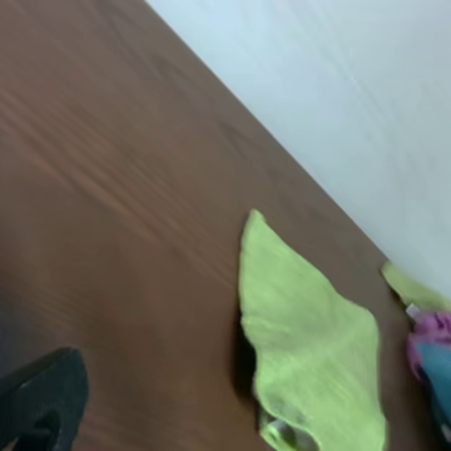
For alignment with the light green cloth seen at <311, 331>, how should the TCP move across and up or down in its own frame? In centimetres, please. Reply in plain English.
In the gripper's frame, pointing the fingers straight at the light green cloth seen at <311, 331> calls for a shift of 4.0 centimeters right and 23.3 centimeters down.
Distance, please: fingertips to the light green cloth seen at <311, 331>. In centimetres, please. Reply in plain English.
Right now, the light green cloth seen at <311, 331> is 37.2 centimeters from the gripper tips.
